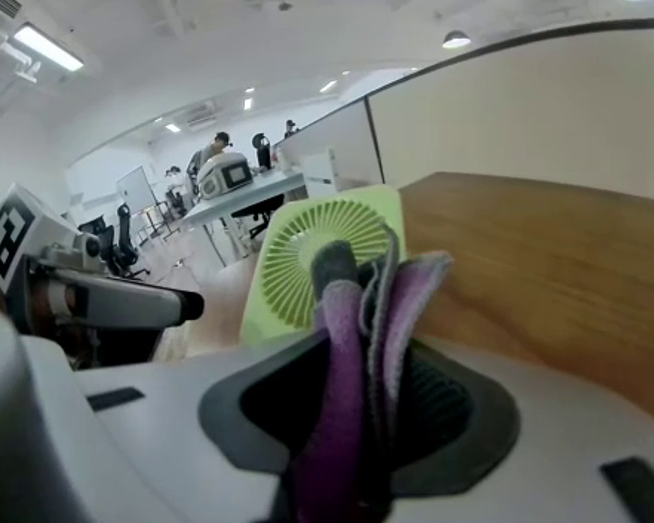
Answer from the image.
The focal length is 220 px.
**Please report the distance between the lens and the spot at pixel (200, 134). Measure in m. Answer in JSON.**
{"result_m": 4.092}

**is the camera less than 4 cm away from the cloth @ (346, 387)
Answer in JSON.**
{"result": false}

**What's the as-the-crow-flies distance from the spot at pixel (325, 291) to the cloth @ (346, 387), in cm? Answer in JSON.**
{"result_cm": 4.6}

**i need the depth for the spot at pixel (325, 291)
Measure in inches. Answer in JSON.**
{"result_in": 4.5}

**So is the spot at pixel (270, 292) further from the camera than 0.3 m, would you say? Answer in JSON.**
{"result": false}

